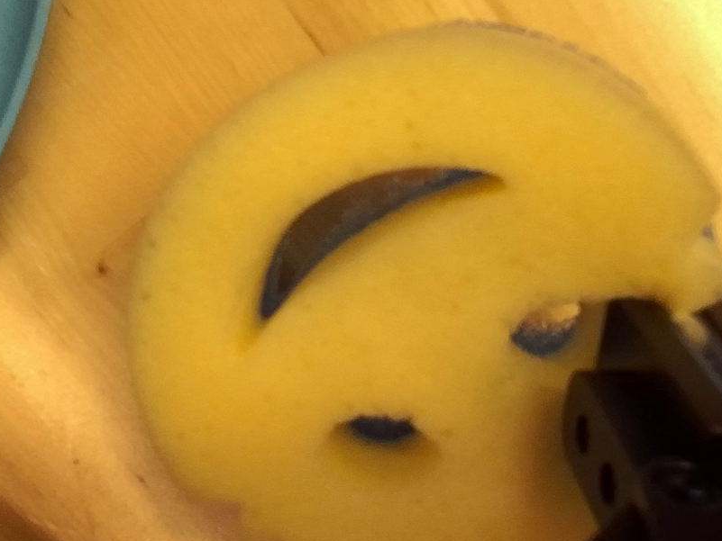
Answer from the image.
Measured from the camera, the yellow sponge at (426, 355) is 0.16 m away.
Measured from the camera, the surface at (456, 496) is 0.17 m away.
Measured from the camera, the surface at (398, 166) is 0.15 m away.
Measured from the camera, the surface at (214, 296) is 0.15 m away.
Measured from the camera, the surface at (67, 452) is 0.23 m away.
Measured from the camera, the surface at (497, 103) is 0.14 m away.
